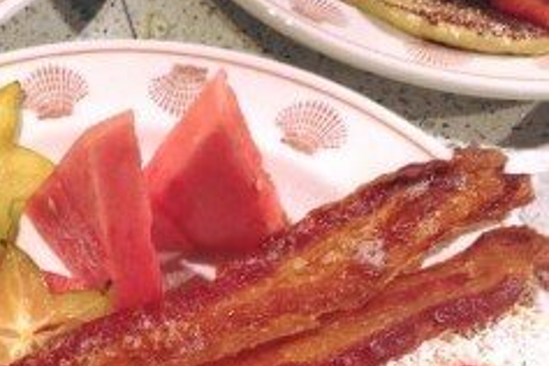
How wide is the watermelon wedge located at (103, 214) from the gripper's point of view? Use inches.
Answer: 1.4 in
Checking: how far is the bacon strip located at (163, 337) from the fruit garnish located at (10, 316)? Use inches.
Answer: 1.9 in
